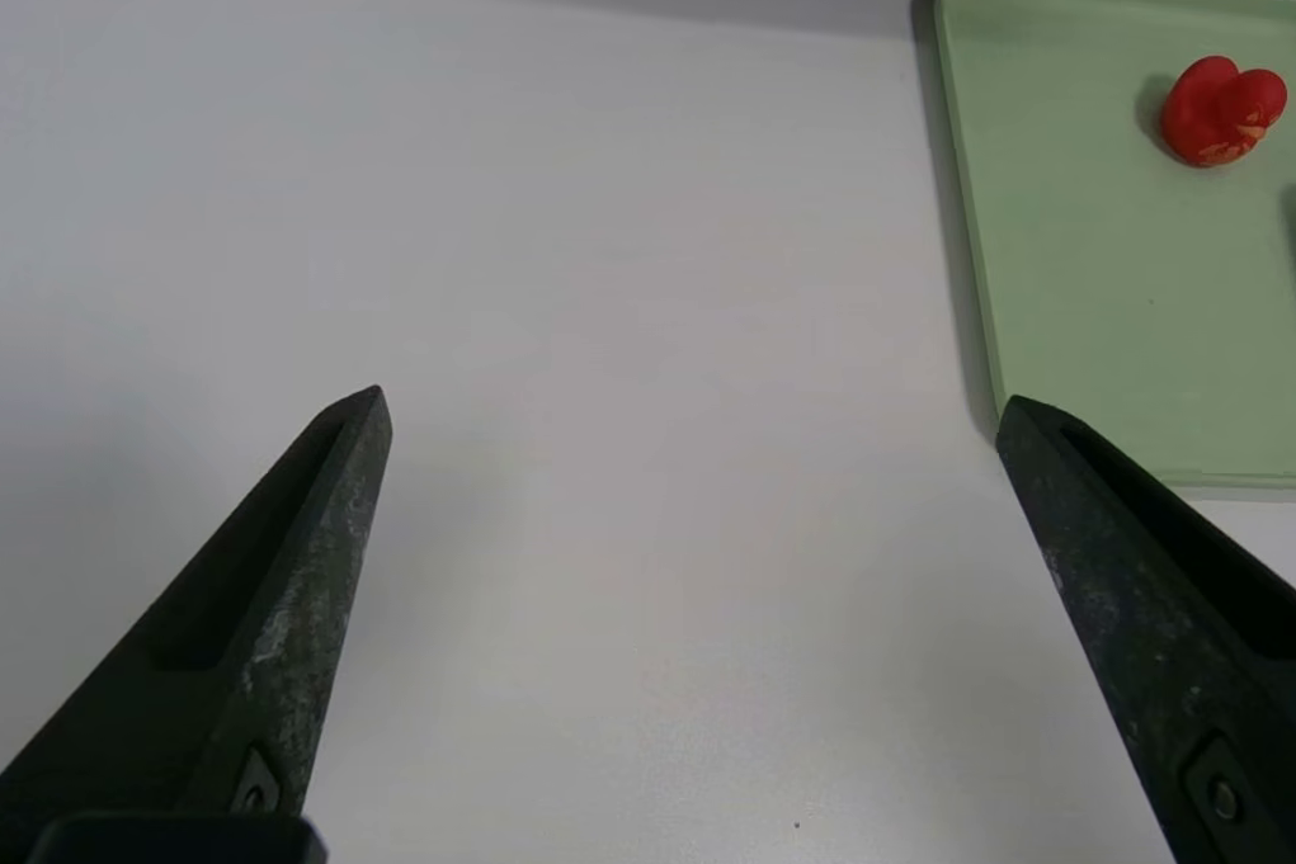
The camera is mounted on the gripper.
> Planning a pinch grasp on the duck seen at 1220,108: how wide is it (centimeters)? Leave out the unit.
4.7
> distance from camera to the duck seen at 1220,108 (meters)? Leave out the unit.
0.364
